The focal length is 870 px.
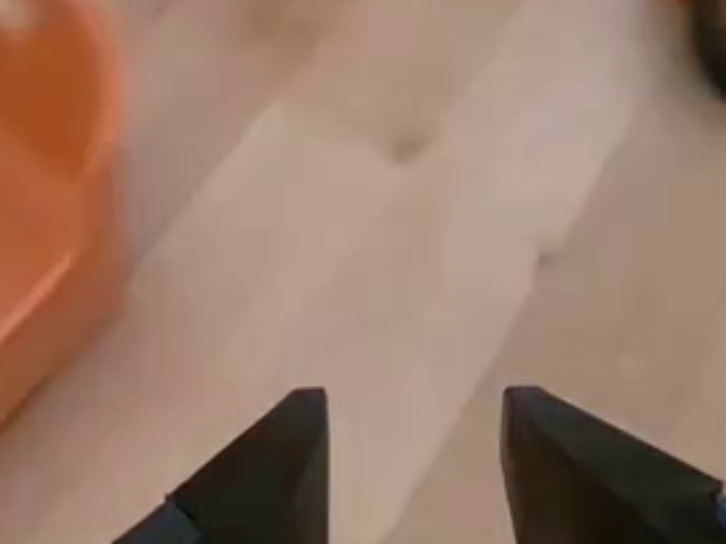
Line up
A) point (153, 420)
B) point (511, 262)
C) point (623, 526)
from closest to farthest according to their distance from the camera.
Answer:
point (623, 526) < point (153, 420) < point (511, 262)

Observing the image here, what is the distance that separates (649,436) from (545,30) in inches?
5.15

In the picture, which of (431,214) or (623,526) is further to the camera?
(431,214)

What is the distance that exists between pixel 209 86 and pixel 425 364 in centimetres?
10.7

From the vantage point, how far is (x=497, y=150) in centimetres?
25.4

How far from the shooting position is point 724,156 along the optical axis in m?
0.258

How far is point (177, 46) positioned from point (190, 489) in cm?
21.3

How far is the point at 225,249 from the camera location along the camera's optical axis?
0.772 feet

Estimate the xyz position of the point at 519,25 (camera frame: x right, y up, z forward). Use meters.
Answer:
(0.049, 0.078, 0.276)

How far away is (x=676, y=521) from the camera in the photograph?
0.070m

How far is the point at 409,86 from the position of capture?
0.263 m

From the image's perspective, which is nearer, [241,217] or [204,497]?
[204,497]

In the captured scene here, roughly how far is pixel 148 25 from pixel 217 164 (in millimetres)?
56

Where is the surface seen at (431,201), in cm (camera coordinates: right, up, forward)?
(1.9, 2.0, 24.6)

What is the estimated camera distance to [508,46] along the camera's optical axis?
27.2cm

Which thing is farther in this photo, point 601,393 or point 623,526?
point 601,393

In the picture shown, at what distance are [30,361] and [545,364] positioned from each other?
0.127m

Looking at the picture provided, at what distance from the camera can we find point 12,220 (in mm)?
233

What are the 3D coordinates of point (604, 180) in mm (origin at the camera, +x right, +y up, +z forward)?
(69, 26, 252)

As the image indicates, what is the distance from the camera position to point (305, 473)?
8.2 centimetres

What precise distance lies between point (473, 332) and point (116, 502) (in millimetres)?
100

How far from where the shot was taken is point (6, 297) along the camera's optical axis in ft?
0.732

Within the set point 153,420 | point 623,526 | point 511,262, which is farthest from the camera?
point 511,262
